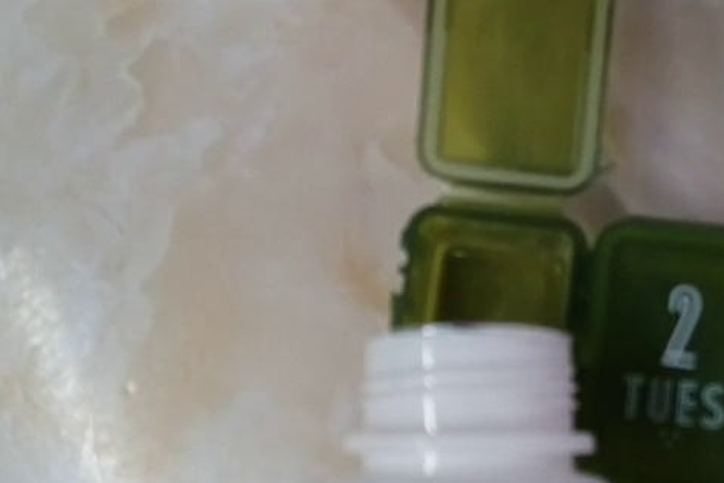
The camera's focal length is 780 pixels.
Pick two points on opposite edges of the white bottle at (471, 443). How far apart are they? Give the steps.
Physical size ~ 2.6 cm
Edge pixels: (347, 443), (591, 443)
Size in pixels = 591 - 347 = 244 px
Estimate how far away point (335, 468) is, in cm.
13.2
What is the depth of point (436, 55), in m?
0.118
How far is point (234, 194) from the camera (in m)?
0.147
